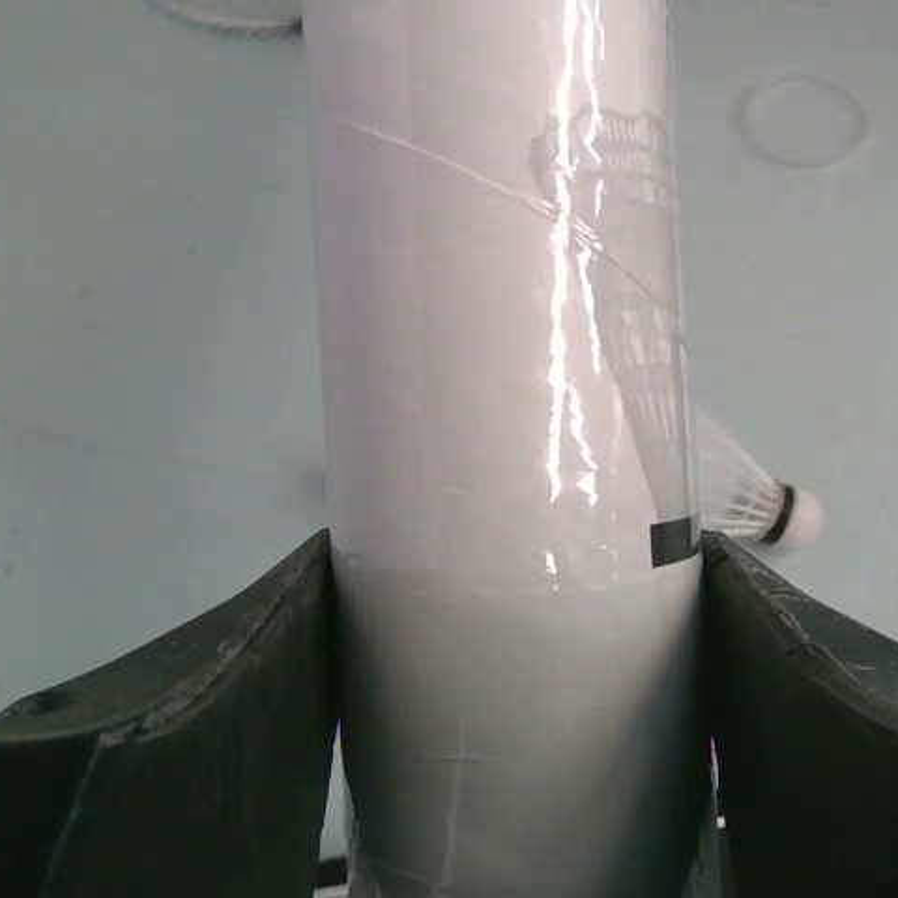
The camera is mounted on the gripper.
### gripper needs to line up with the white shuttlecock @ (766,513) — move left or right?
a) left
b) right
b

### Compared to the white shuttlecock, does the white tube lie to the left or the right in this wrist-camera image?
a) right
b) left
b

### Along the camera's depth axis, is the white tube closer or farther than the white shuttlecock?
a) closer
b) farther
a

